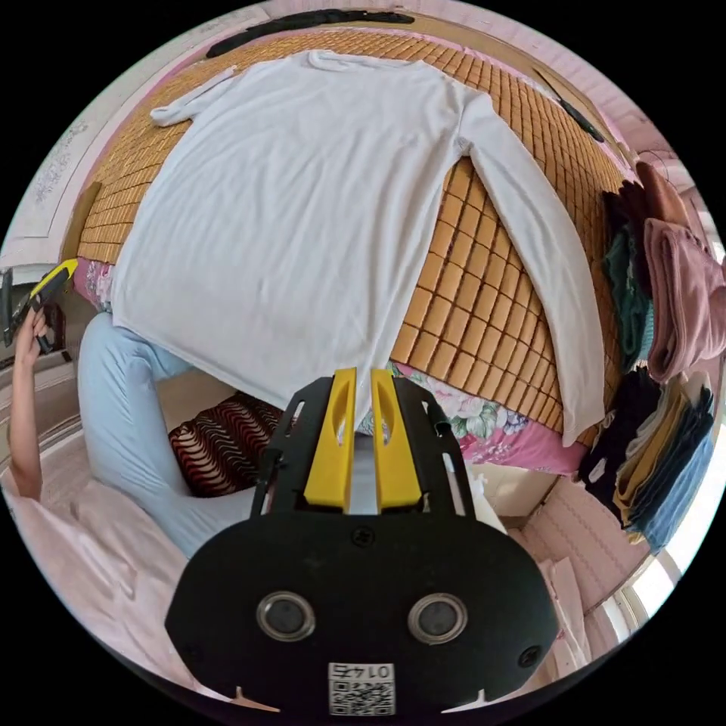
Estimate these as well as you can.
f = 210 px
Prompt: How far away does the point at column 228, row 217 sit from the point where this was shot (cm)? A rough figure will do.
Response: 18 cm.

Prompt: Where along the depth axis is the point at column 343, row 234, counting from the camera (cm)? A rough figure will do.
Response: 19 cm.

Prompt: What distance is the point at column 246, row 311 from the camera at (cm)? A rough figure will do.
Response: 21 cm.

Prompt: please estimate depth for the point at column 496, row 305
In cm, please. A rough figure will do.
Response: 21 cm.

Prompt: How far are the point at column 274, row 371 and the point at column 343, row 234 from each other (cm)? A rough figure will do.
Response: 17 cm.

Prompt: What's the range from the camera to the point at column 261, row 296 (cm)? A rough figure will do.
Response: 20 cm.

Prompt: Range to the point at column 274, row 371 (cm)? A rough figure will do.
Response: 23 cm.

